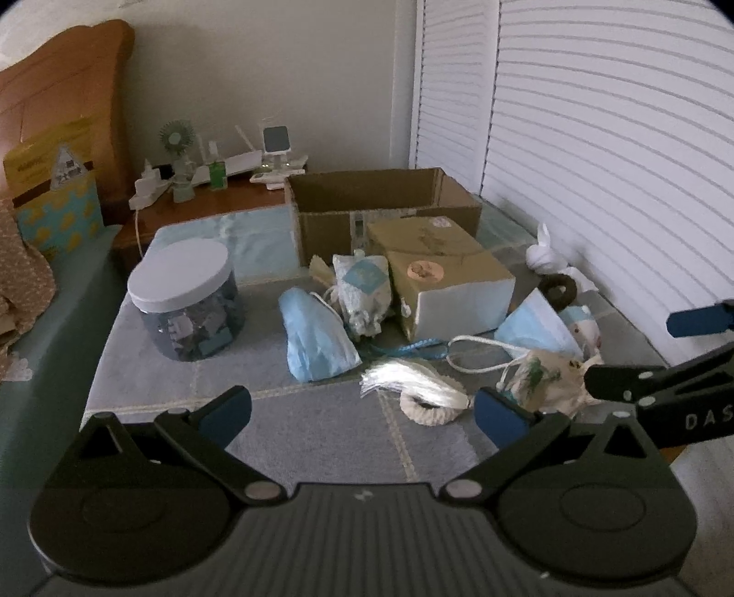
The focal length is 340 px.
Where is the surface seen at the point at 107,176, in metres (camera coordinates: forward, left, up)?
(0.646, 0.659, 0.341)

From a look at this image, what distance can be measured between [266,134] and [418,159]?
47.5cm

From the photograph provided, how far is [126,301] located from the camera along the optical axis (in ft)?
1.110

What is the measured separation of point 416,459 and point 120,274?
757mm

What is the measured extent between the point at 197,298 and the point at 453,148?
73.2cm

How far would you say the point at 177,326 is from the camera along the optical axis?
0.250 m

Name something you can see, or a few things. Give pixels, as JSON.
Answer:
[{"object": "braided ring", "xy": [430, 415]}]

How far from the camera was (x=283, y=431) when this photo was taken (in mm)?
225

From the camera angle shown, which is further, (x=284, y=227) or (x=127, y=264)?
(x=127, y=264)

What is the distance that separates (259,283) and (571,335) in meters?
0.311

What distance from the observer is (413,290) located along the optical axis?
0.259m

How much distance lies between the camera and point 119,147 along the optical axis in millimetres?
651

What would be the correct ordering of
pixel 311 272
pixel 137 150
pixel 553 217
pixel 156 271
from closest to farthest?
1. pixel 156 271
2. pixel 311 272
3. pixel 553 217
4. pixel 137 150

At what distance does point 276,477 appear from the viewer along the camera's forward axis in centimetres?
19.7

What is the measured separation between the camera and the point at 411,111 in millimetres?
941

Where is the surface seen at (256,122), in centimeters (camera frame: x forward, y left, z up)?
(87.3, 31.7, 55.2)

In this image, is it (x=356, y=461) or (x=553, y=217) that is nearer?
(x=356, y=461)

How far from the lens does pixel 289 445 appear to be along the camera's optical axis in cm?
21.7
